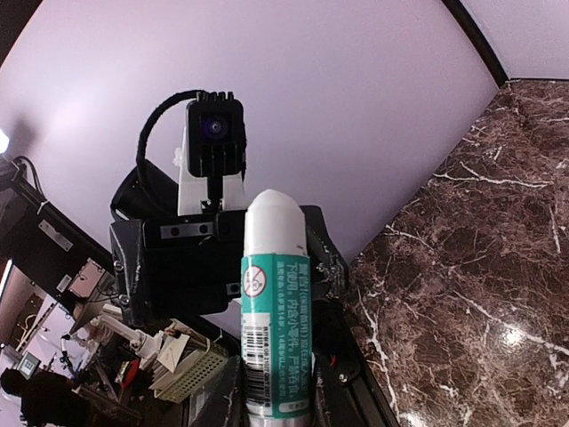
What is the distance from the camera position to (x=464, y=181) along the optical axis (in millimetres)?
527

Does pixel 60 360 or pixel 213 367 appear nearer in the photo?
pixel 213 367

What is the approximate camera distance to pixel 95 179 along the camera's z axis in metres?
0.574

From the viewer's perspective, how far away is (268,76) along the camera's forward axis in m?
0.562

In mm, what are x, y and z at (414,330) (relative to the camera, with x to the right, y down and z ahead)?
(215, 181, 418)

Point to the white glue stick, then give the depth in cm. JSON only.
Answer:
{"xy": [276, 311], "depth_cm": 8.8}

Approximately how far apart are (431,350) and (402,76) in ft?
1.822

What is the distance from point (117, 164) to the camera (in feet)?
1.881

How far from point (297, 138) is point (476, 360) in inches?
19.98

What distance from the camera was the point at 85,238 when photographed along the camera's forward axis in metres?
0.598

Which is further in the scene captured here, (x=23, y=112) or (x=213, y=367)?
(x=213, y=367)

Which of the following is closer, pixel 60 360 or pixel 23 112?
pixel 23 112

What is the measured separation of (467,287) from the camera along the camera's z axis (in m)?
0.388

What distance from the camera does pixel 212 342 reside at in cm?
74.3

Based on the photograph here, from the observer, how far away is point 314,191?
25.59 inches

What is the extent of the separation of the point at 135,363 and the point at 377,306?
8.624 feet

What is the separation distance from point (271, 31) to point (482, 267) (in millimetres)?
567

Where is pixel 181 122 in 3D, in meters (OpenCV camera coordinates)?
(-0.184, -0.178, 0.556)
